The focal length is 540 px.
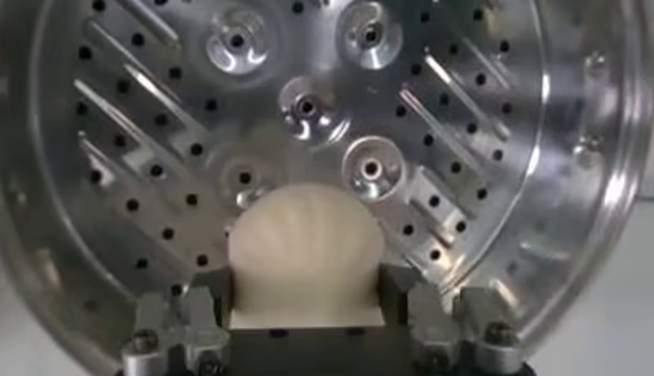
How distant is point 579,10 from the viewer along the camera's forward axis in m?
0.285

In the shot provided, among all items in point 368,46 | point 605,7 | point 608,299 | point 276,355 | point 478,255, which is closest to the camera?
point 276,355

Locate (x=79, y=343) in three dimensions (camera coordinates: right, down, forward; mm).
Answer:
(-103, 65, 222)

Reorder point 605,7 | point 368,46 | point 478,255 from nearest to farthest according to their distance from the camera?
point 605,7
point 368,46
point 478,255

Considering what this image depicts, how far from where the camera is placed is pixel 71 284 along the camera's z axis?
0.255m

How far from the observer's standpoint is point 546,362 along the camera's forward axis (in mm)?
572

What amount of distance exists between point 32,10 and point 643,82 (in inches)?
11.09

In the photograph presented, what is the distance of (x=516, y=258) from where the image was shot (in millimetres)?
329

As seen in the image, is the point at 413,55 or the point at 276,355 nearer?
the point at 276,355

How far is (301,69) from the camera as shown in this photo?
0.291 m

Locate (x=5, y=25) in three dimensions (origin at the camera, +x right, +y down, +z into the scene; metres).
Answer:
(-0.129, -0.065, 0.206)

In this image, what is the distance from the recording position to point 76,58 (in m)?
0.262

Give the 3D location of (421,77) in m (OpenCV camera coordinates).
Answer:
(0.053, -0.063, 0.310)

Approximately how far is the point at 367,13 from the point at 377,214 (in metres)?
0.114

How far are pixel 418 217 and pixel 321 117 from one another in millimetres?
86

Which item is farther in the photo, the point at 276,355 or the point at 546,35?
the point at 546,35

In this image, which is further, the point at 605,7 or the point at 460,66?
the point at 460,66

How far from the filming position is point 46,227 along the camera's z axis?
25.6cm

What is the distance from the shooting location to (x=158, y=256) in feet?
0.972

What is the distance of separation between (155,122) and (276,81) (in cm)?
6.8

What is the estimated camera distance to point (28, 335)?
17.29 inches

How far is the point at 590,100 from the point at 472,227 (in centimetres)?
9.9

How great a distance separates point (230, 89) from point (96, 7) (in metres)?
0.078
